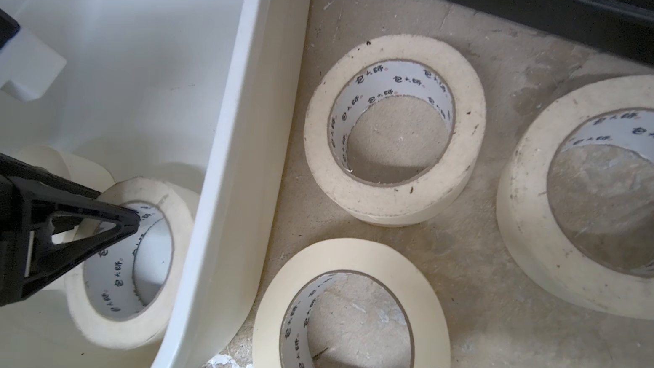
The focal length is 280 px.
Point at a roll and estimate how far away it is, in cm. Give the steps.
Location: (404, 64)
Endpoints: (363, 220), (423, 36)
Size in pixels = √((423 - 363)² + (220 - 36)²) = 194 px
Real size ≈ 11.6 cm
Depth = focal length · real size / size in pixels = 280 · 11.6 / 194 = 16.7 cm
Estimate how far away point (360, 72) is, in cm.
18.9
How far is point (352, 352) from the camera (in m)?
0.20
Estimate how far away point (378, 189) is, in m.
0.17
